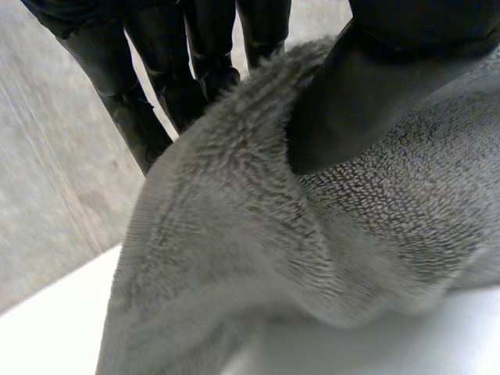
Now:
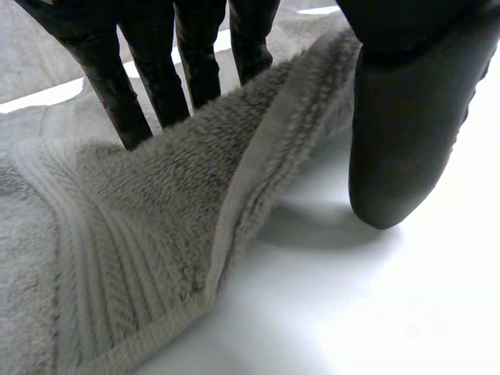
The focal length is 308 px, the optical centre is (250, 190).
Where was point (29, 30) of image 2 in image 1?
[79, 212]
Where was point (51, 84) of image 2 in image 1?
[94, 255]
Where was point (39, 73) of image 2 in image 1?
[85, 247]
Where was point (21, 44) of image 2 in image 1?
[71, 226]
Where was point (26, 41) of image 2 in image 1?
[76, 222]
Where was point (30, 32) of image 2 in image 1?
[79, 214]
